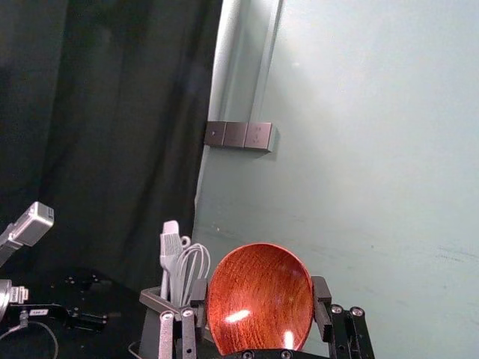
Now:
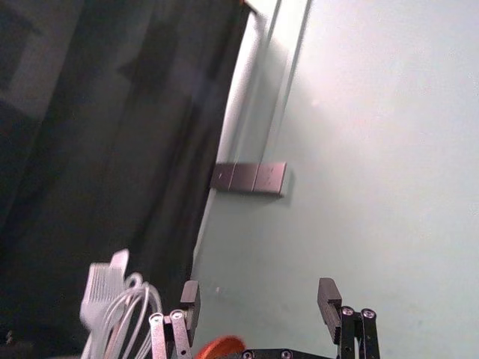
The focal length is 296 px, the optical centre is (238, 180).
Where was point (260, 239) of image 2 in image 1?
[251, 188]
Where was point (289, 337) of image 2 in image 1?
hidden
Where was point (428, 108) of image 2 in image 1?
[391, 76]
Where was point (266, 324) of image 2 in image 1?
hidden
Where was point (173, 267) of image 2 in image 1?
[179, 214]
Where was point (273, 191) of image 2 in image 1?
[261, 148]
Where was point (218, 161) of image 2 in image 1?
[209, 119]
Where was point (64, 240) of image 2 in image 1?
[89, 201]
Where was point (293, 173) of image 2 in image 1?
[278, 131]
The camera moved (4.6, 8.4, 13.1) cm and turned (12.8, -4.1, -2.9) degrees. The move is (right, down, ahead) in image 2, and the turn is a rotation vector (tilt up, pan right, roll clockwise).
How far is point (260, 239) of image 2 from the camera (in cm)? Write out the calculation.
In image 1: (251, 188)
Lens distortion: small
With the camera's turn undone = (251, 188) rotated by (-12.8, 4.1, 2.9) degrees = (271, 257)
Shift in y = 257 - 239 = 18 px
Pixels from centre = 257 - 180 = 77 px
Depth = (focal length · move down - pixels from centre · move ahead) / shift = (296 · 8.4 - 77 · 13.1) / 18 = (2486.4 - 1008.7) / 18 = 1477.7 / 18 = 82.1 cm
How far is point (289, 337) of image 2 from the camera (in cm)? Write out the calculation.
In image 1: hidden, so can't triangulate
Estimated depth ≈ 68.7 cm
